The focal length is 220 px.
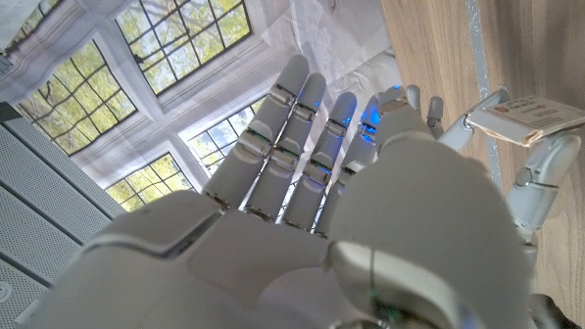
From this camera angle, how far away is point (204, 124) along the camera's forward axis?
0.57m

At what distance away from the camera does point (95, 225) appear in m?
1.20

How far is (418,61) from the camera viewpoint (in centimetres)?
42.2

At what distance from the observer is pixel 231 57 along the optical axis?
510 mm

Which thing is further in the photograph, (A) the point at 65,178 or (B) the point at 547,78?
(A) the point at 65,178

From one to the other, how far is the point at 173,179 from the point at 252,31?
0.43 metres

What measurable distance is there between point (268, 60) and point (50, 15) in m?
0.49

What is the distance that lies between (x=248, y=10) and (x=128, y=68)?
307 mm

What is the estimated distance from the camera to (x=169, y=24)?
0.50 metres

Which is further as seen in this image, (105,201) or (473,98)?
(105,201)

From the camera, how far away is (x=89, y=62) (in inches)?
21.44

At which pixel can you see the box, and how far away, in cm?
[530,117], 13.1 cm

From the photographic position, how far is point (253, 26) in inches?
19.16

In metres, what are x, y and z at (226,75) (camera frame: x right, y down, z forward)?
(-0.151, -0.189, 0.525)

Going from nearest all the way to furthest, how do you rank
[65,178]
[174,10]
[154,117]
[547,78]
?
[547,78] < [174,10] < [154,117] < [65,178]

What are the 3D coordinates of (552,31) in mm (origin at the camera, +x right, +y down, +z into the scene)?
(236, -111, 191)

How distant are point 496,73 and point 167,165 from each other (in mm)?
715

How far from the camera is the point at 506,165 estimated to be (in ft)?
1.03
